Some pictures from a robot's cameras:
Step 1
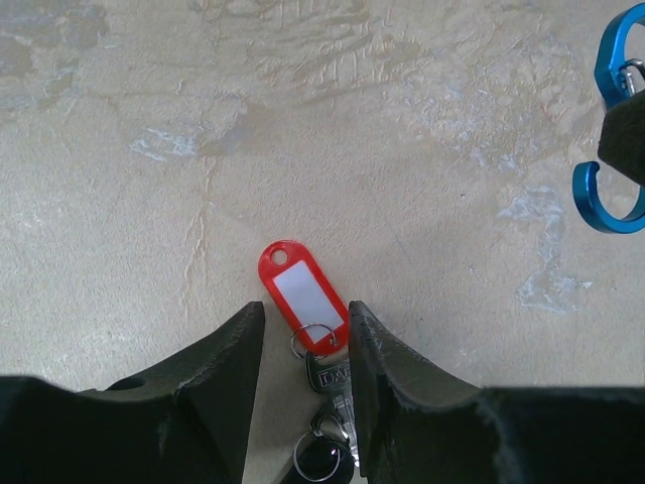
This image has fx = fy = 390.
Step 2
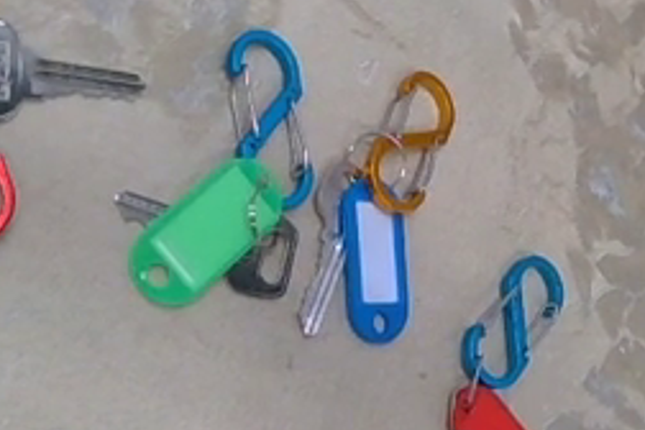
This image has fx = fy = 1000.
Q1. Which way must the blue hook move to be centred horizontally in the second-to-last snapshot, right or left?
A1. left

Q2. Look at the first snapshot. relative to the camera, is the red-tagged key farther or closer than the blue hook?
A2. farther

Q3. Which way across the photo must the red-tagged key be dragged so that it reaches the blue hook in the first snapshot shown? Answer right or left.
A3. right

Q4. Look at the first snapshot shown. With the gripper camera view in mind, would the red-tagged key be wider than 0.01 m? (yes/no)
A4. yes

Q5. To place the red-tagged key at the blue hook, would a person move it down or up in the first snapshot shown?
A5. up

